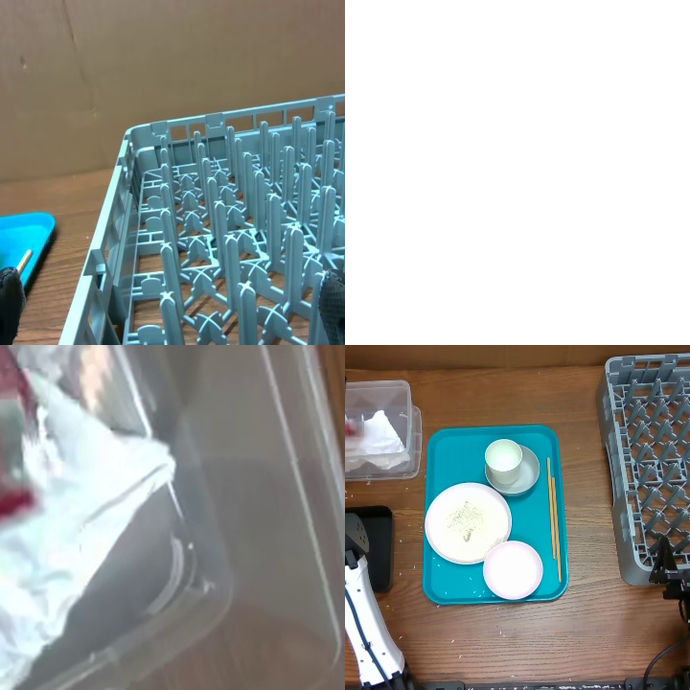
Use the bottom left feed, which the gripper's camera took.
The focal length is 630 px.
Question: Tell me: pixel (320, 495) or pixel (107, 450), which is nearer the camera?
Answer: pixel (320, 495)

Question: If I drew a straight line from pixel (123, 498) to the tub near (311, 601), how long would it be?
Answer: around 8.9 cm

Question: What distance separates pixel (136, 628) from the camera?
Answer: around 31.1 cm

